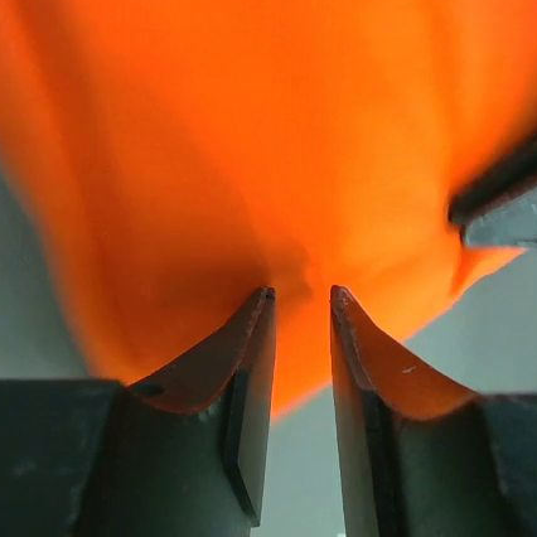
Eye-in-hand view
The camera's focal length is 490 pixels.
Operator: quick check: the orange cloth at pixel (219,115) left or right of the tool tip
Robot: left
Operator: Tool tip moves 1 centimetre along its heading. Still short of the orange cloth at pixel (219,115) afterwards? Reply YES or NO.
Robot: YES
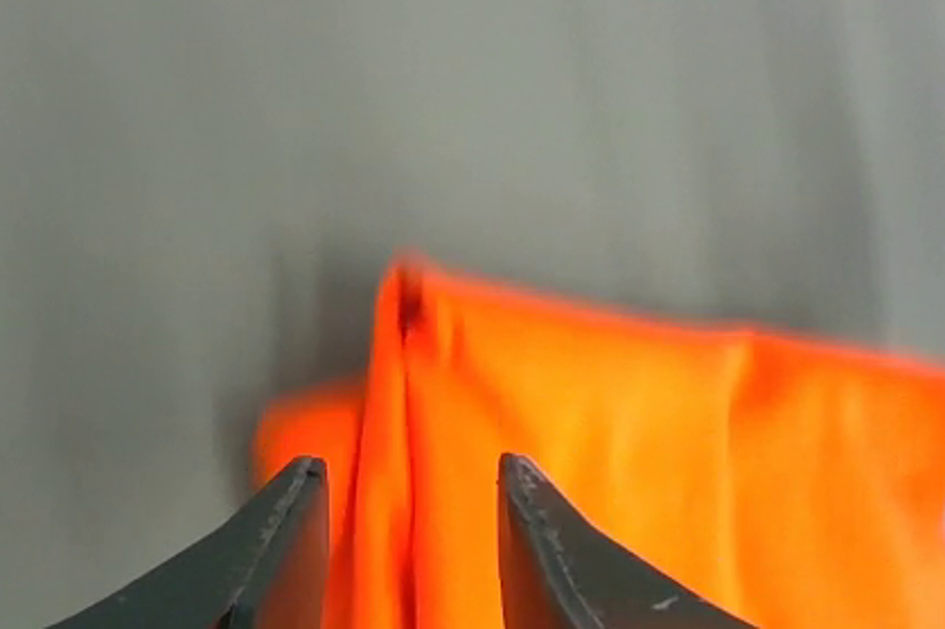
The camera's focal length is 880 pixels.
Operator: quick check: the orange cloth at pixel (776,470) left or right of the tool tip
Robot: right
Operator: Tool tip moves 3 centimetres along its heading. Still short of the orange cloth at pixel (776,470) afterwards? Reply YES or NO.
Robot: YES
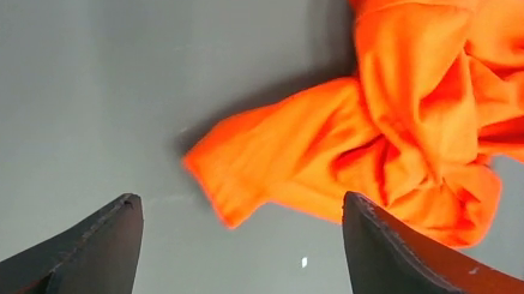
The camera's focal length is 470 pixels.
Operator: quick check: the orange cloth at pixel (467,77) left or right of the tool tip
Robot: right
Operator: Tool tip moves 20 centimetres along its heading. Still short of the orange cloth at pixel (467,77) afterwards? Reply YES or NO.
Robot: NO
